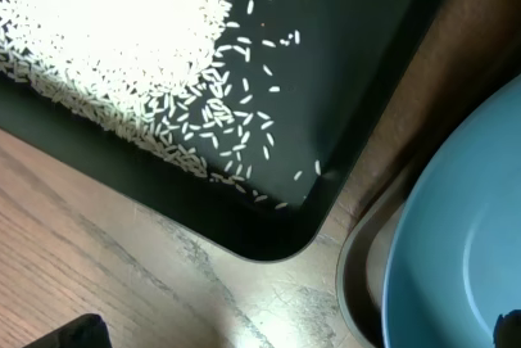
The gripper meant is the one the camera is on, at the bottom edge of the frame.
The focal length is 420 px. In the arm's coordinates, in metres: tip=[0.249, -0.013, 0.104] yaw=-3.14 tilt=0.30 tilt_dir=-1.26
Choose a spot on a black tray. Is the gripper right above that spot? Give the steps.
Black tray: pixel (363, 13)
Going straight down, the gripper lands at: (314, 236)
Error right in the picture ≈ 0.018 m
Error up in the picture ≈ 0.095 m
Picture right, in the arm's axes = (cos(yaw), sin(yaw)) = (cos(-3.14), sin(-3.14)) = (-1.000, -0.002)
Picture up, in the arm's axes = (-sin(yaw), cos(yaw)) = (0.002, -1.000)
Move = error right · picture right + error up · picture up = 0.018 · (-1.000, -0.002) + 0.095 · (0.002, -1.000) = (-0.018, -0.095) m
New position = tip + move = (0.249, -0.013) + (-0.018, -0.095) = (0.231, -0.108) m
Distance to move = √((-0.018)² + (-0.095)²) = 0.097 m
Lined up (within 0.02 m)? 0.097 ≥ 0.02, so no
